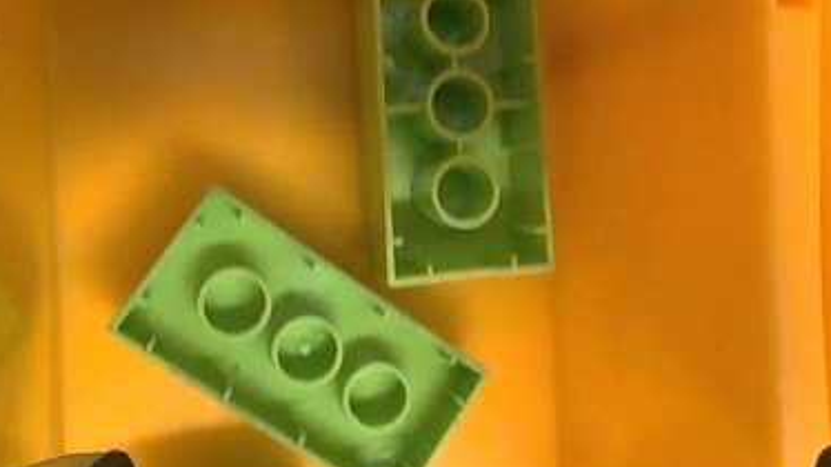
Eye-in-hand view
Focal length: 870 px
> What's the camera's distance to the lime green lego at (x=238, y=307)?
I'd say 146 mm.
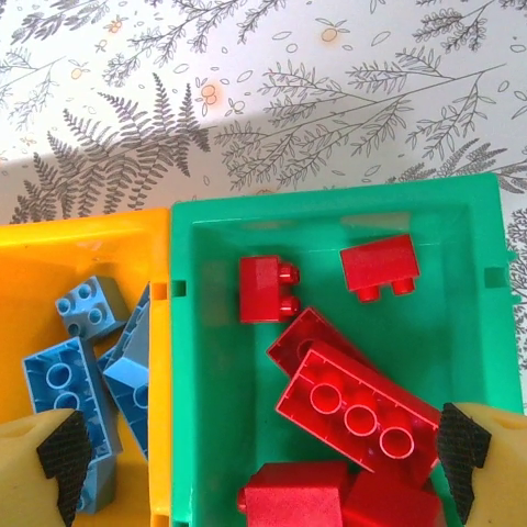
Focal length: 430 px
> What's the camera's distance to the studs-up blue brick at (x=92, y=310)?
I'd say 241 mm.
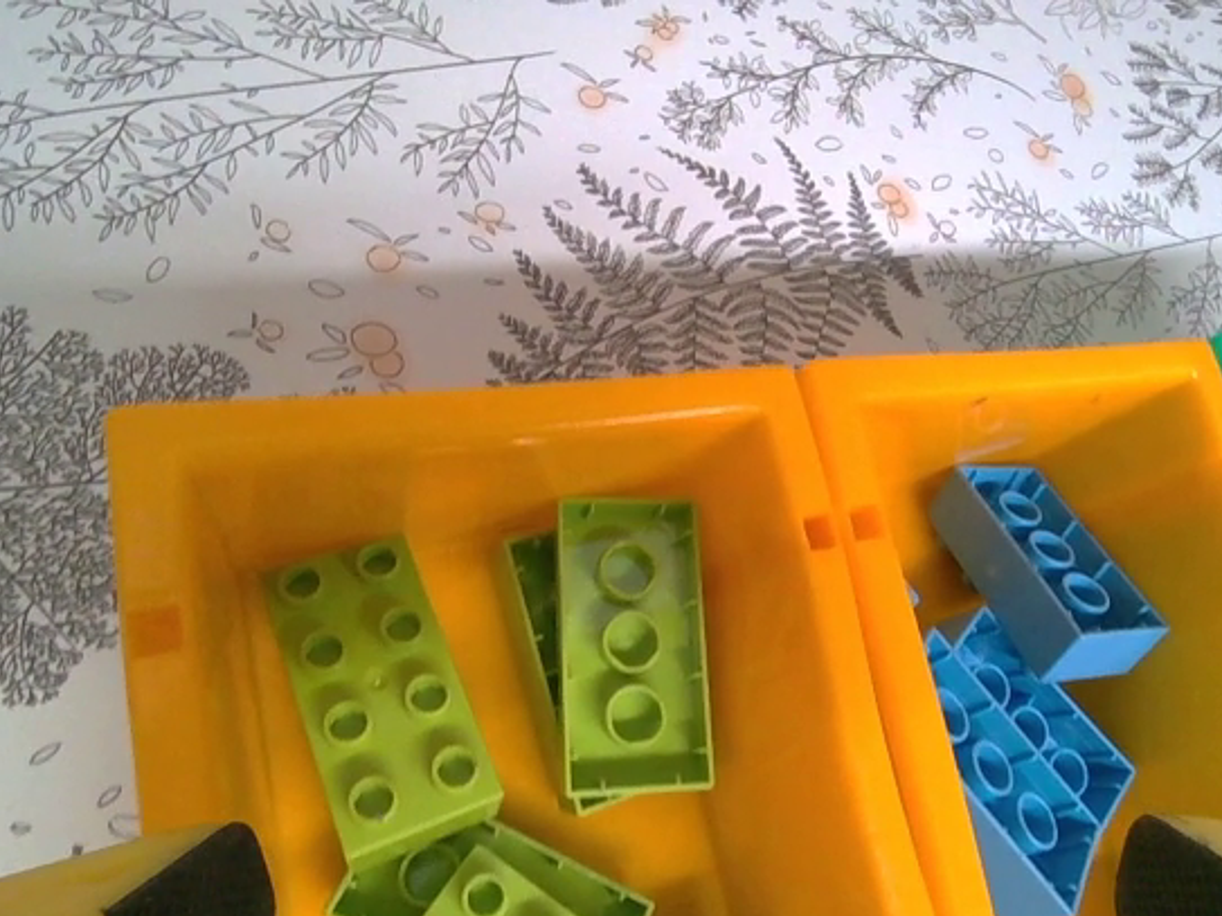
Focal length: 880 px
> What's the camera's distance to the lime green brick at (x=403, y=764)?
I'd say 173 mm.
